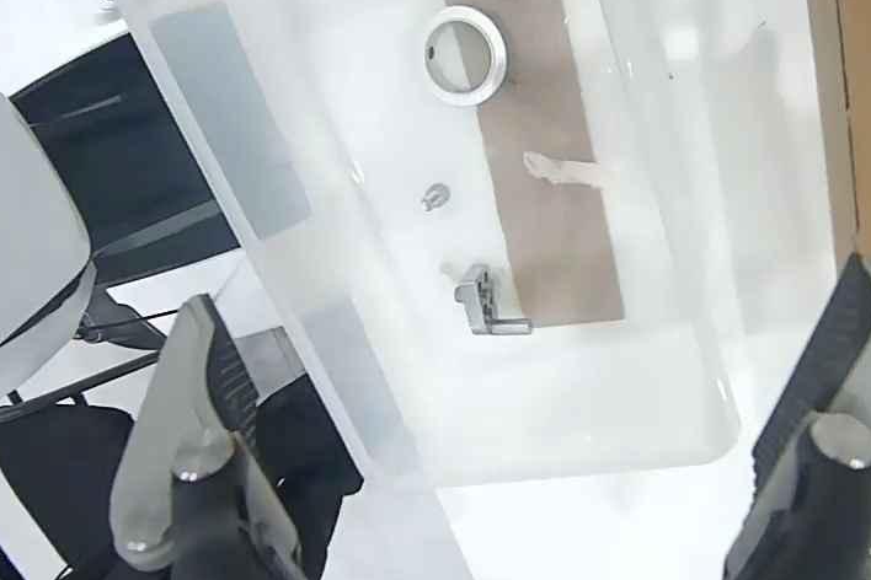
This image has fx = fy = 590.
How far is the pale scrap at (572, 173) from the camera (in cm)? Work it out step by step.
Physical span ≈ 4.5 cm
Edges: (525, 165), (606, 179)
Span in pixels = √((606 − 525)² + (179 − 165)²) = 82 px
Depth = focal length × physical span ÷ span in pixels = 590 × 4.5 ÷ 82 = 32.4 cm
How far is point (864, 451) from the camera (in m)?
0.078
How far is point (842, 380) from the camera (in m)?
0.086
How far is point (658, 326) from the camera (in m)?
0.352
